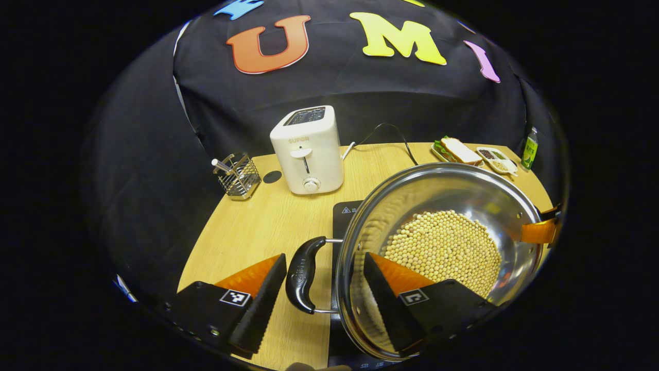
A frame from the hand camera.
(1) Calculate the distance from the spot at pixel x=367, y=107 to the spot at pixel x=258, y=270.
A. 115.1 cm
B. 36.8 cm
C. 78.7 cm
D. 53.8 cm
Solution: D
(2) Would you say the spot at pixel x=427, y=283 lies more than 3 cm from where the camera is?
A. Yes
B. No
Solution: A
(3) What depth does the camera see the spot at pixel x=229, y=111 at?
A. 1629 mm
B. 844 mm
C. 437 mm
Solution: C
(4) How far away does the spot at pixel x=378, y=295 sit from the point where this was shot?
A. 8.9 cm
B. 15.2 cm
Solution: A
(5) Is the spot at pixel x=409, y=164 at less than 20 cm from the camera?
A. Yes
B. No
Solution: B
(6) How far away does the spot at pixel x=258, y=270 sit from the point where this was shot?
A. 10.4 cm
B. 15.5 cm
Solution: A
